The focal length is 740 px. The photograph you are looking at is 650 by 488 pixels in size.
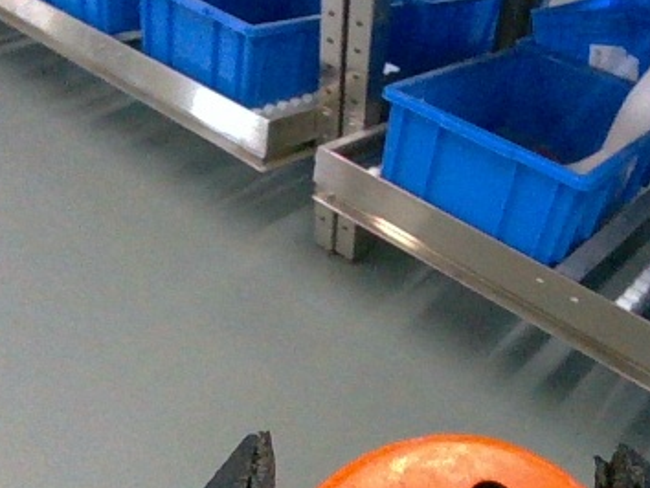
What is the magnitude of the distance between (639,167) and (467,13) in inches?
28.76

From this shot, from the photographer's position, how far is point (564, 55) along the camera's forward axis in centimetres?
146.0

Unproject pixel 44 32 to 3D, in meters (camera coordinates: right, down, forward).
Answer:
(-0.651, -0.495, 1.759)

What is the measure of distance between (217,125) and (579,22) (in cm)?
73.9

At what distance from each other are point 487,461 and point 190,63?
1487 millimetres

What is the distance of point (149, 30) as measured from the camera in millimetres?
1546

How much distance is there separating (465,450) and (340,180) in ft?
3.94

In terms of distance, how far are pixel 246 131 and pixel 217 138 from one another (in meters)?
0.09

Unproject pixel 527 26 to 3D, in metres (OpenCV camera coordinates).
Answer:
(0.499, -0.535, 1.789)

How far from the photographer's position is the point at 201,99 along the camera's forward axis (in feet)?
4.74

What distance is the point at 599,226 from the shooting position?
118.5cm

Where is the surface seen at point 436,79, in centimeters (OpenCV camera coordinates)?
(18.7, -27.5, 123.0)

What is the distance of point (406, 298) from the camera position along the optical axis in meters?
1.55

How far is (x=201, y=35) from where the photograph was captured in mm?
1434

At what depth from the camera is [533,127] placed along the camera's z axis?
151.1 centimetres

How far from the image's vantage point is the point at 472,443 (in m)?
0.08

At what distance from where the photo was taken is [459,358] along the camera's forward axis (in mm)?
1421
